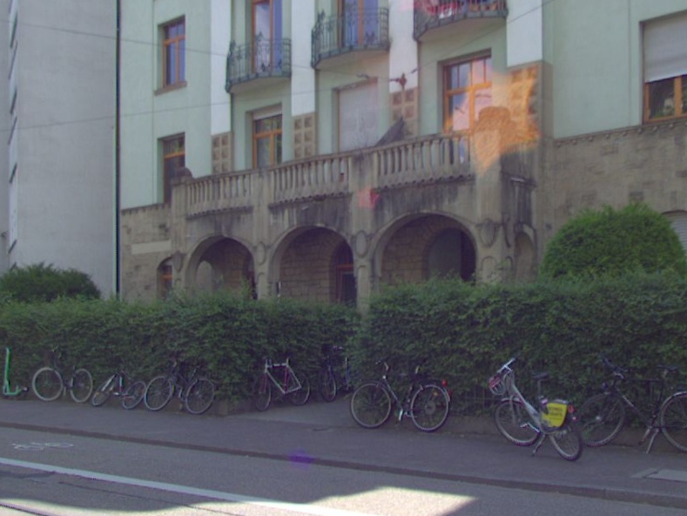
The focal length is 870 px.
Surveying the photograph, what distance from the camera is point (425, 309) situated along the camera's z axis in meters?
12.8

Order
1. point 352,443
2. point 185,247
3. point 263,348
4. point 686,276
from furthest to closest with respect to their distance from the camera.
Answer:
1. point 185,247
2. point 263,348
3. point 352,443
4. point 686,276

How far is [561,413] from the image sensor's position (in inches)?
381

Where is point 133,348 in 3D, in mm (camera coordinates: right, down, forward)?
(-4194, 1745, 17170)

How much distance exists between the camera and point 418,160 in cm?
1771

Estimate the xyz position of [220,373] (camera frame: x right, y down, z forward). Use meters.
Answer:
(-2.17, 1.99, 15.25)

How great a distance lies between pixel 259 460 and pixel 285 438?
5.17 ft

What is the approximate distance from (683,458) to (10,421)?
11.6m

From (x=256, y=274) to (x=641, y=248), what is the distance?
10.6 metres

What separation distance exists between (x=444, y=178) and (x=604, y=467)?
8.94 metres

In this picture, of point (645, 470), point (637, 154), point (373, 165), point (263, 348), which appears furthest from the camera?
point (373, 165)

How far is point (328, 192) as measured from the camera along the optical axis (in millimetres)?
19284

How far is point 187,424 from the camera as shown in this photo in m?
14.5

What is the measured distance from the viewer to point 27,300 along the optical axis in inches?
865

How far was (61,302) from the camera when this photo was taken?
72.2 ft

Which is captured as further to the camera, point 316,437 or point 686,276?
point 316,437

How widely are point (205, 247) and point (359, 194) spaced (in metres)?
5.24

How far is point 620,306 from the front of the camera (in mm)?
10845

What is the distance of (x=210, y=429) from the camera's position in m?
13.9

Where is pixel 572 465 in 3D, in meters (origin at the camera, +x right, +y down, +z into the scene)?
(2.54, 2.25, 9.57)

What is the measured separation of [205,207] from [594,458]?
1396cm

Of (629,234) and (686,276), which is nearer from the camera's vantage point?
(686,276)

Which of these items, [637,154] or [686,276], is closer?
[686,276]
